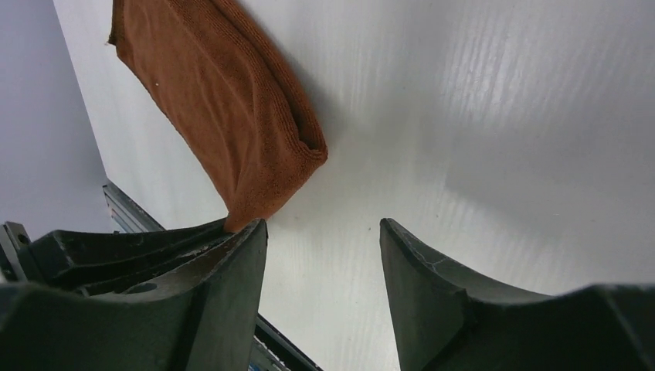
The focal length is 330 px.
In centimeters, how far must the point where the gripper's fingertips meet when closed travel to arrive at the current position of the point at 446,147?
6.7

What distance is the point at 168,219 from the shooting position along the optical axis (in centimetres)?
47.7

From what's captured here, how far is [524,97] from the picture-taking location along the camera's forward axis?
0.413 ft

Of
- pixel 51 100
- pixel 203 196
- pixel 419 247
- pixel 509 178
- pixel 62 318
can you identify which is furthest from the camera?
pixel 51 100

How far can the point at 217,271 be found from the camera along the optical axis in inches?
3.42

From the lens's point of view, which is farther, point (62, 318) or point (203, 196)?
point (203, 196)

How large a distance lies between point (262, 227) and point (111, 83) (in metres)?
0.45

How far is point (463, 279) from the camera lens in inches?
3.16

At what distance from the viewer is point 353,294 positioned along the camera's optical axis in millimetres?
237

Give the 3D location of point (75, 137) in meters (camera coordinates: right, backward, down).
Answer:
(-0.492, -0.650, -0.096)

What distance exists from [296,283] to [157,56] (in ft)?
0.80

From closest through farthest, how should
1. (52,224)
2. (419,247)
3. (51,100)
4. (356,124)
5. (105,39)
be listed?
(419,247), (356,124), (105,39), (51,100), (52,224)

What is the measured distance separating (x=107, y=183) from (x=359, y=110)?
72.0 cm

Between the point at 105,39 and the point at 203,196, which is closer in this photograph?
the point at 203,196

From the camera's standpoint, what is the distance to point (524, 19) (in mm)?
118

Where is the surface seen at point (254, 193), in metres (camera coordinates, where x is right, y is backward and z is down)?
(-0.047, -0.221, 0.005)

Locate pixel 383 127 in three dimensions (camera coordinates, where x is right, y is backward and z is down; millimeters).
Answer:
(30, -174, -31)

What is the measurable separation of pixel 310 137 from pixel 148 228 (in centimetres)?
47.1

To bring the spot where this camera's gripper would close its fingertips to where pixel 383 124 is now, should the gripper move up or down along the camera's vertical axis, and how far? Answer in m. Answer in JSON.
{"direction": "up", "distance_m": 0.049}

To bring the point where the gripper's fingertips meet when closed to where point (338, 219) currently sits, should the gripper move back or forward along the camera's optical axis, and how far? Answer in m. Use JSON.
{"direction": "forward", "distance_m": 0.073}

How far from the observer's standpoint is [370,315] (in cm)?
23.2

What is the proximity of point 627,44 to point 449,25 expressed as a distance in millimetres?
59

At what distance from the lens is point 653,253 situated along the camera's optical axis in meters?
0.11

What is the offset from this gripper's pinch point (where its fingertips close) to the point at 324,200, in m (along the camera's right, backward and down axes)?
(0.000, -0.077, -0.007)

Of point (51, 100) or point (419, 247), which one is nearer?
point (419, 247)

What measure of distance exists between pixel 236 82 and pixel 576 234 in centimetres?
20.8

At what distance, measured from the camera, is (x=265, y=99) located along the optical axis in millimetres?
209
